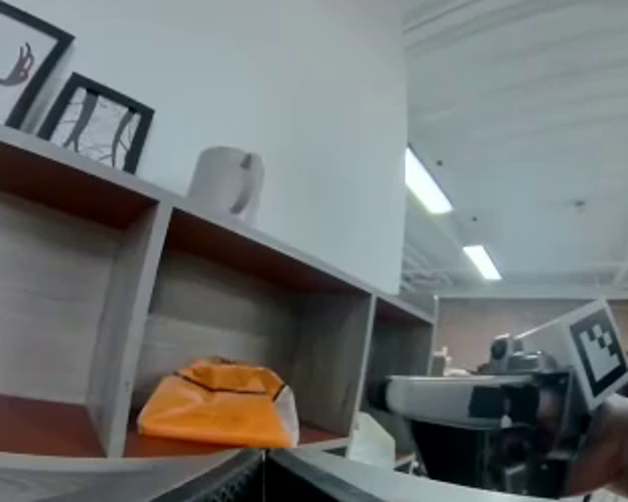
- orange pack in view: Y.
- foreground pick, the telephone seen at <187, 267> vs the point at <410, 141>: Not visible.
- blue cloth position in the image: Blue cloth not visible.
- line length the point at <187, 264> to the point at <494, 131> (inches): 96.9
